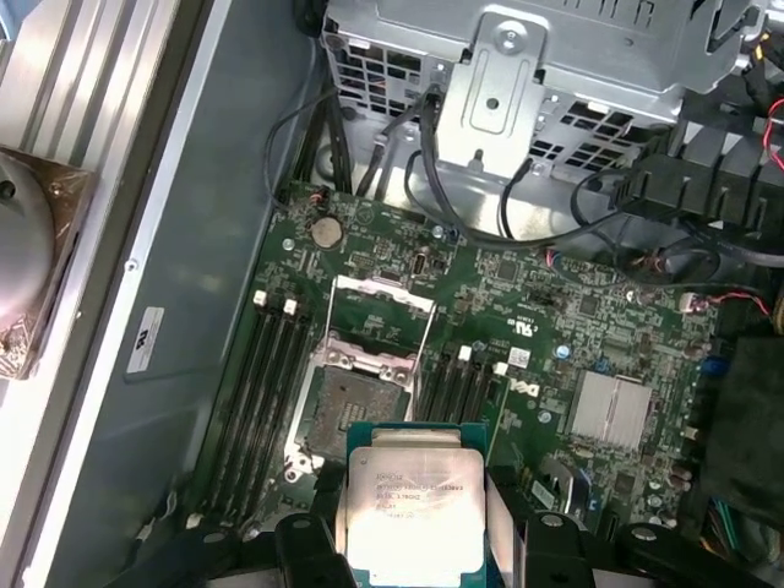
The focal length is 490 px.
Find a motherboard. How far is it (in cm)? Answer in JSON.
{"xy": [376, 317], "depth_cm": 32.4}
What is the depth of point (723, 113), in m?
0.246
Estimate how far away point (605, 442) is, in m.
0.312
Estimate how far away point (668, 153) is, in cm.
25.0
